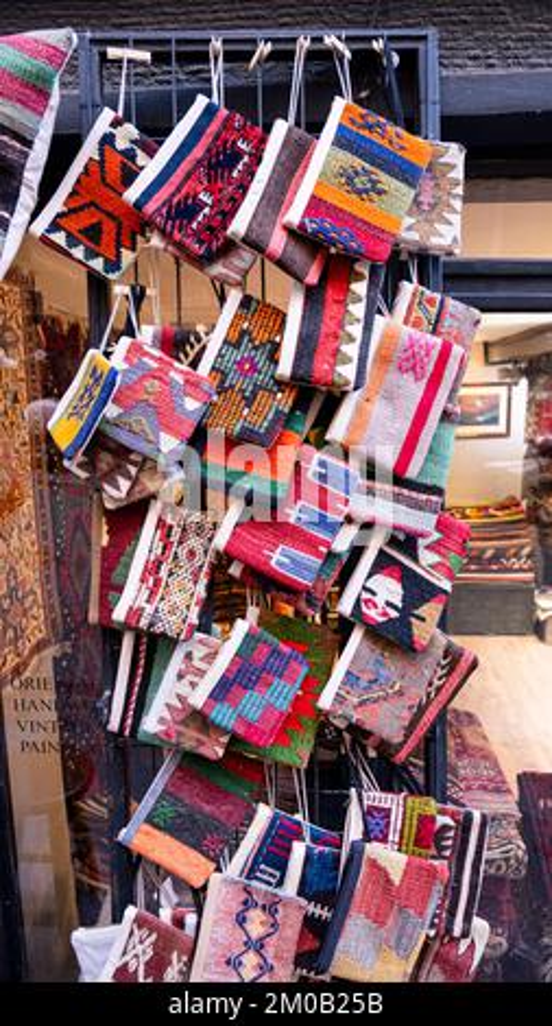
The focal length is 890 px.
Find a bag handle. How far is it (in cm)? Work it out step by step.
Pixel: (297, 75)
Edges: (291, 123), (304, 36)
Apparent size = √((304 - 291)² + (123 - 36)²) = 88 px
Real size ≈ 14.1 cm
Distance = focal length × real size / apparent size = 890 × 14.1 / 88 = 142.6 cm
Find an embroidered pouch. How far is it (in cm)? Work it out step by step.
Pixel: (99, 199)
Edges: (84, 263), (116, 114)
Apparent size = √((116 - 84)² + (263 - 114)²) = 152 px
Real size ≈ 23.9 cm
Distance = focal length × real size / apparent size = 890 × 23.9 / 152 = 139.9 cm
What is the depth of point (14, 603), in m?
1.79
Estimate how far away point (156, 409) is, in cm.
137.6
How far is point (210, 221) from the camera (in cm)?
139.0
